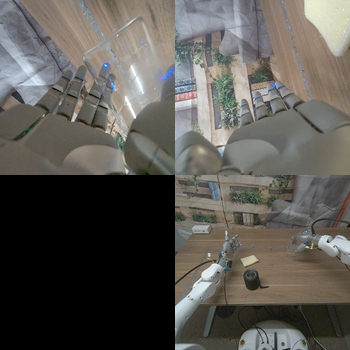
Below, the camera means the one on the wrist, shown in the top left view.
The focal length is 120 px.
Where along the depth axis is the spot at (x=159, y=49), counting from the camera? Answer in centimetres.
20 centimetres.
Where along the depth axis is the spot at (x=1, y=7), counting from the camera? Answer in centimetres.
35 centimetres.
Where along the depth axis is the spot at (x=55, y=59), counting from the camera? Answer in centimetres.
47 centimetres.
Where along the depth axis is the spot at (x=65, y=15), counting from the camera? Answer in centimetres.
29 centimetres.
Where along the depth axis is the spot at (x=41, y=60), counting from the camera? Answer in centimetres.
44 centimetres.
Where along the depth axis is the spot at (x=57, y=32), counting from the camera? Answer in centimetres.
38 centimetres.
